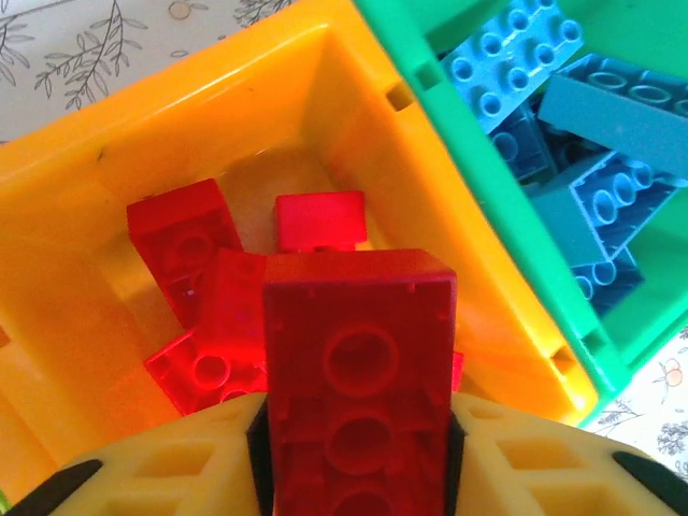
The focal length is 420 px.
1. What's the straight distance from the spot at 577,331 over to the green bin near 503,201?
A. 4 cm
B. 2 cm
A
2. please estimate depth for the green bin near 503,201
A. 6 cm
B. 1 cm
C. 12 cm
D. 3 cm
C
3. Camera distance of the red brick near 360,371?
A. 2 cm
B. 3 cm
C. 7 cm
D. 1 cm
C
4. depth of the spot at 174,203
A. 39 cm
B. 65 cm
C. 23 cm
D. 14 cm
D
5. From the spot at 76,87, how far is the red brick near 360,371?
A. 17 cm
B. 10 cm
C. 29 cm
A
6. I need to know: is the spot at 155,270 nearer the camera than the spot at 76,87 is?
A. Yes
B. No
A
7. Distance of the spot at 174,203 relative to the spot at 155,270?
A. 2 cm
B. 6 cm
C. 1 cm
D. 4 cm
A
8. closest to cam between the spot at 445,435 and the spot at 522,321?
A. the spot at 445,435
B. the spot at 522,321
A
